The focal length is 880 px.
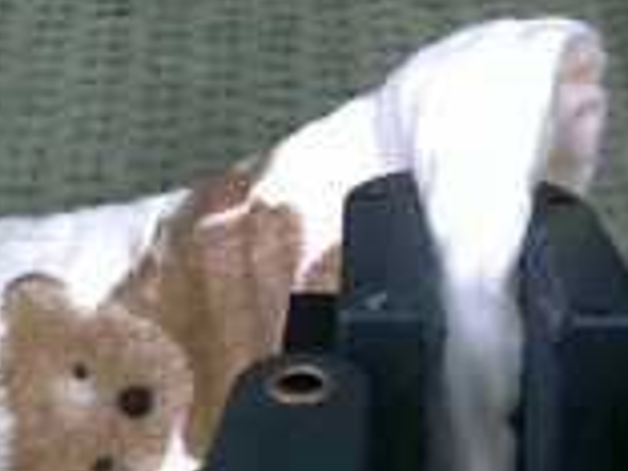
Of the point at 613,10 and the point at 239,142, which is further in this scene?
the point at 613,10

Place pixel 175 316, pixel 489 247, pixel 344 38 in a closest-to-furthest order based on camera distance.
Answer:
1. pixel 489 247
2. pixel 175 316
3. pixel 344 38

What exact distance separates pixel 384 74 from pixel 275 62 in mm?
48

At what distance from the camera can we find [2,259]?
0.131 meters

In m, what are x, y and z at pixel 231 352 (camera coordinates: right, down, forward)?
(-0.009, 0.013, 0.100)

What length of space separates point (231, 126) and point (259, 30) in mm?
56

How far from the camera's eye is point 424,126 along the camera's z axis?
93 millimetres

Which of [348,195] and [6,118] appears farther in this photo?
[6,118]

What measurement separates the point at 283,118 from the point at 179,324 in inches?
10.51

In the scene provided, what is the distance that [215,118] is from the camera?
36.9 cm

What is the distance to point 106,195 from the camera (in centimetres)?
34.9

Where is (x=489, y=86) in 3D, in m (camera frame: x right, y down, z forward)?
(0.019, -0.016, 0.091)

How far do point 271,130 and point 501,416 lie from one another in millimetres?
292

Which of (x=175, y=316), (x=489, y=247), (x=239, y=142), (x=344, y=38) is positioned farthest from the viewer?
(x=344, y=38)

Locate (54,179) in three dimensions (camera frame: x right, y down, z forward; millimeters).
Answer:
(-102, -23, 352)

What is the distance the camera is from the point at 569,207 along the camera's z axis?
3.58 inches

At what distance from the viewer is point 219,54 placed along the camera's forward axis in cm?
38.7

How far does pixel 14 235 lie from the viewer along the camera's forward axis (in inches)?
5.30

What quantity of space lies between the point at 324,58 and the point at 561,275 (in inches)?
12.58

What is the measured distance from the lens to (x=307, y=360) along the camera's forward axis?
0.237 ft

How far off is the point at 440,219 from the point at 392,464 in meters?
0.025

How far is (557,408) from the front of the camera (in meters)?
0.073
